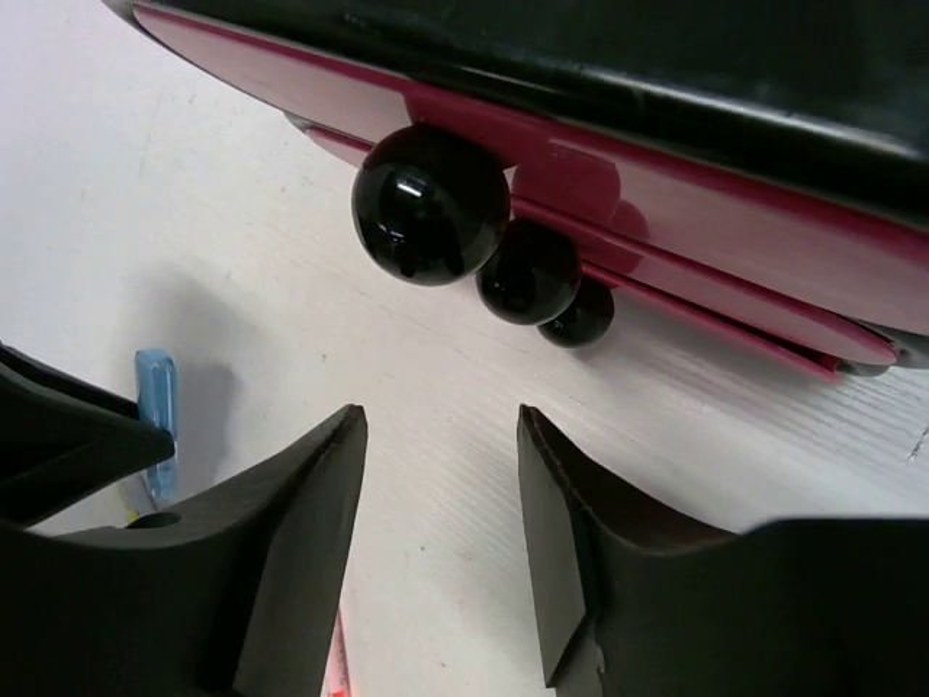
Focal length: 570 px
<question>How far are the fingers' ends from the knob @ (430, 195)? Report lengths in cm. Number only.</question>
<answer>6.8</answer>
<question>Please estimate how far the blue pen lies ahead of the gripper tips along its pointing axis. Report lengths in cm. Number only.</question>
<answer>8.9</answer>
<question>how far left or right do the fingers have to go to be in line with the blue pen
Report lengths in cm. Number only. Count right as positive.</question>
<answer>-14.9</answer>
